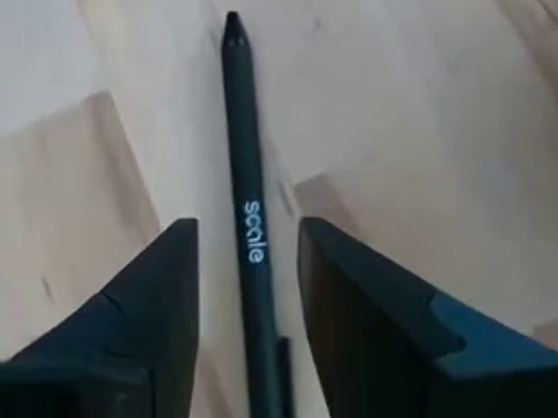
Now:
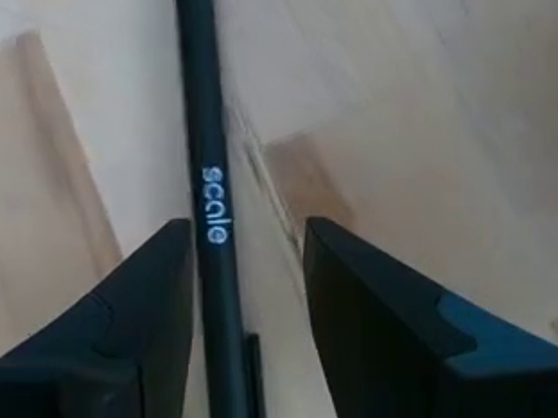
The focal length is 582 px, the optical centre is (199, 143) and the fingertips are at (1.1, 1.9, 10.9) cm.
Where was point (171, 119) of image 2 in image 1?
[218, 161]
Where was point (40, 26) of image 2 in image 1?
[111, 87]
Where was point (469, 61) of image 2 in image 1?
[458, 117]
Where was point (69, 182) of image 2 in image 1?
[133, 211]
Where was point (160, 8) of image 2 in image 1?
[209, 73]
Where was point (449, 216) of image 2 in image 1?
[444, 241]
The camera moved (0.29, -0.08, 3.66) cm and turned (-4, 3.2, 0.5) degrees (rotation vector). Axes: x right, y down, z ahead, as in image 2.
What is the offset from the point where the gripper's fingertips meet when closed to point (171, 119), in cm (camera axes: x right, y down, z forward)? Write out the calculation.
Same point in image 1: (218, 161)
Lens distortion: small
Without the rotation = (218, 161) rotated by (4, -3.2, -0.5) degrees = (185, 120)
Parallax in x = 185 - 171 = 14 px
Pixels from centre = 185 - 199 = -14 px
Depth = (focal length · move right - pixels from centre · move ahead) / parallax = (582 · 0.29 - (-14) · 3.66) / 14 = (168.78 - (-51.24)) / 14 = 220.02 / 14 = 15.7 cm
Right of the camera = (x - centre x) · depth / focal length = (171 - 199) · 15.7 / 582 = -0.8 cm
Down from the camera = (y - centre y) · depth / focal length = (119 - 143) · 15.7 / 582 = -0.6 cm
Offset = (right, down, depth) - fingertips = (-0.8, -0.6, 15.7) - (1.1, 1.9, 10.9) = (-1.9, -2.5, 4.8) cm
Between the fingers? no
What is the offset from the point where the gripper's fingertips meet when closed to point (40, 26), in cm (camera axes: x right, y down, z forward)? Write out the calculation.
Same point in image 1: (111, 87)
Lens distortion: small
Without the rotation = (111, 87) rotated by (4, -3.2, -0.5) degrees = (76, 46)
Parallax in x = 76 - 40 = 36 px
Pixels from centre = 76 - 199 = -123 px
Depth = (focal length · move right - pixels from centre · move ahead) / parallax = (582 · 0.29 - (-123) · 3.66) / 36 = (168.78 - (-450.18)) / 36 = 618.96 / 36 = 17.2 cm
Right of the camera = (x - centre x) · depth / focal length = (40 - 199) · 17.2 / 582 = -4.7 cm
Down from the camera = (y - centre y) · depth / focal length = (26 - 143) · 17.2 / 582 = -3.5 cm
Offset = (right, down, depth) - fingertips = (-4.7, -3.5, 17.2) - (1.1, 1.9, 10.9) = (-5.8, -5.4, 6.3) cm
Between the fingers? no
